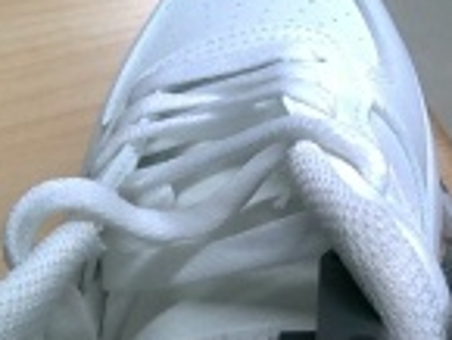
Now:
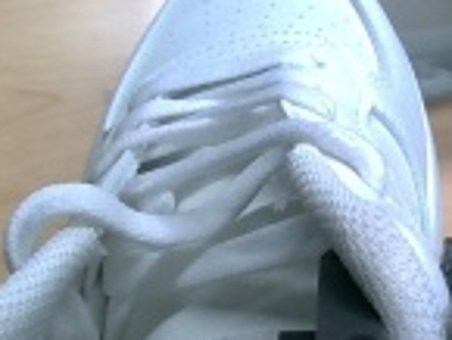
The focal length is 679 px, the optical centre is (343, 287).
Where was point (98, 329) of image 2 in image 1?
moved
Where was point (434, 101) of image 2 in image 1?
out of view
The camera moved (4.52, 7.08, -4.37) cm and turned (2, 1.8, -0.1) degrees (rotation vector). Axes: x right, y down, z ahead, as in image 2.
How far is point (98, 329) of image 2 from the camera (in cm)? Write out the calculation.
In image 1: it moved, so can't triangulate
Depth by eye: about 13.7 cm
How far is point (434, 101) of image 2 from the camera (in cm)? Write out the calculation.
In image 1: out of view, so can't triangulate
Depth by eye: about 32.8 cm
